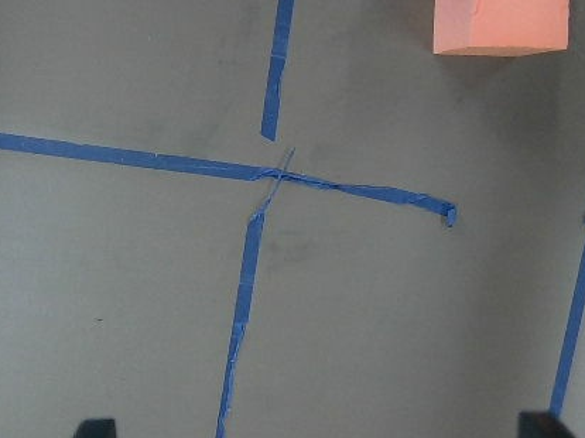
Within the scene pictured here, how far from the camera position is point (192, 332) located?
0.440 meters

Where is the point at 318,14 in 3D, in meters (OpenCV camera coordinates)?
(0.017, -0.130, 0.414)

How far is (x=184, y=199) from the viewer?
423mm

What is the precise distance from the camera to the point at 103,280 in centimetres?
42.5

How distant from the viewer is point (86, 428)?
0.460 feet

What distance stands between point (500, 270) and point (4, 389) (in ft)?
1.129

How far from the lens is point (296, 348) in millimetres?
452

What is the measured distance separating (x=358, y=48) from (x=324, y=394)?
0.236m

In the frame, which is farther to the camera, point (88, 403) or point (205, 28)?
point (88, 403)

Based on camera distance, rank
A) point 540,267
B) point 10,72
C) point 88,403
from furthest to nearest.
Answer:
point 540,267 → point 88,403 → point 10,72

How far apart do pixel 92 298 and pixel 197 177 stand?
0.345ft

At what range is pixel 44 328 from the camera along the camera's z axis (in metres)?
0.425

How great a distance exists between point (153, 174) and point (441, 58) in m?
0.203

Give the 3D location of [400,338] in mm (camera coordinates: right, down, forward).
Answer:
(75, 83, 462)

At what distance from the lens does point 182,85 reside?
0.409 meters

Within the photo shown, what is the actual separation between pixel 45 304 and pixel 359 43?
264 mm

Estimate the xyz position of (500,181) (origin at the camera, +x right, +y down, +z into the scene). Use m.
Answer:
(0.141, -0.026, 0.452)

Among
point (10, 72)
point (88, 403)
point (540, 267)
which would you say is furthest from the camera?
point (540, 267)

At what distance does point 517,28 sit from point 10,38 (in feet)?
0.985

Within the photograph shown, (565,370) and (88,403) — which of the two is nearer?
(88,403)

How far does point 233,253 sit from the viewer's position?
43.4 centimetres

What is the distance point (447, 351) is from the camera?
0.469 metres
